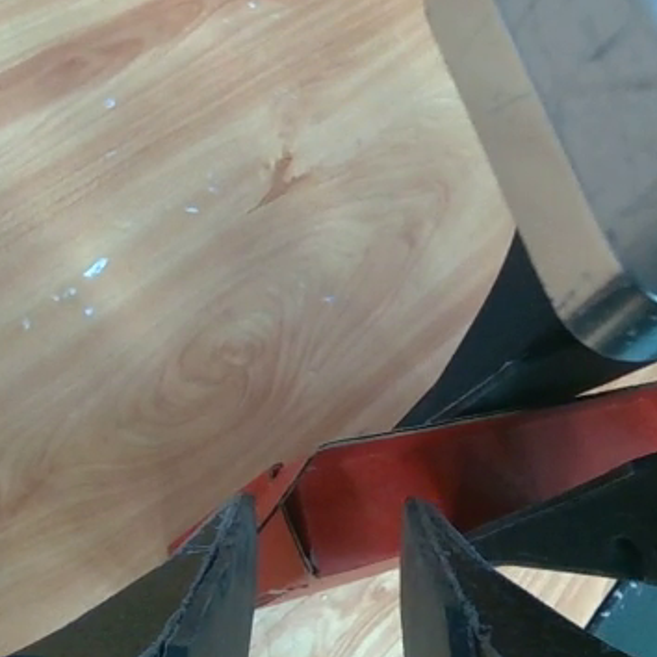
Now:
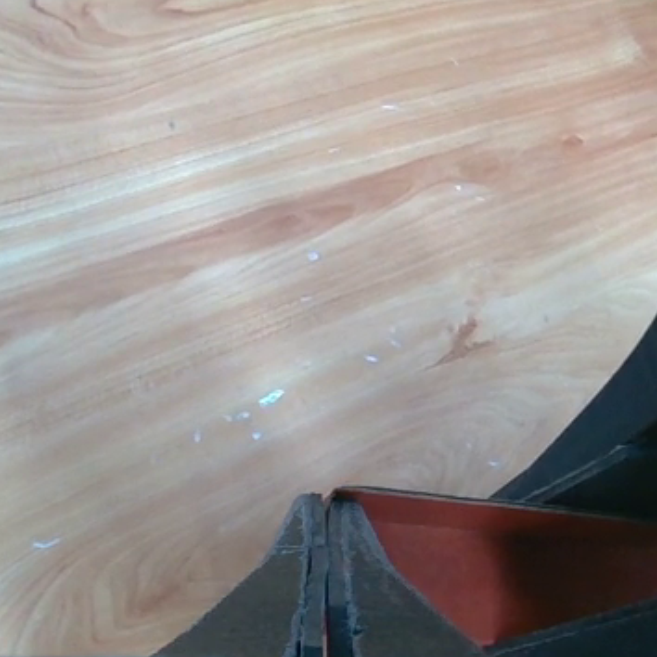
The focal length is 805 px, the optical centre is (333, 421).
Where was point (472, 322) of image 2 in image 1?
[287, 155]
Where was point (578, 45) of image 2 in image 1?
out of view
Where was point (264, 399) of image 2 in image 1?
[89, 272]
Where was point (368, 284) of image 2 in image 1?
[174, 128]
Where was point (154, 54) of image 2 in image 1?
out of view
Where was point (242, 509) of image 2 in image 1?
[90, 390]
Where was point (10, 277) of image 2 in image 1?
out of view
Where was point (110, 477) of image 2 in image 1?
out of view
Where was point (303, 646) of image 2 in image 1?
on the gripper
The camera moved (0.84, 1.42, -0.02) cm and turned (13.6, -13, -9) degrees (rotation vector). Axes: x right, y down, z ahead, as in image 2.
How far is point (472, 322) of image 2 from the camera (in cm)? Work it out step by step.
Same point in image 1: (287, 155)
Lens distortion: small
With the camera's turn undone = (287, 155) rotated by (-13.6, 13, 9) degrees = (495, 363)
Shift in y = 363 − 322 = 41 px
Pixels from centre = 363 − 421 = -58 px
Depth = (focal length × move down − pixels from centre × move ahead) ÷ shift = (805 × 1.42 − (-58) × (-0.02)) ÷ 41 = (1143.1 − 1.16) ÷ 41 = 1141.94 ÷ 41 = 27.9 cm
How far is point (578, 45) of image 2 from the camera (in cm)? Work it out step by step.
Same point in image 1: out of view, so can't triangulate
Estimated depth ≈ 34.7 cm
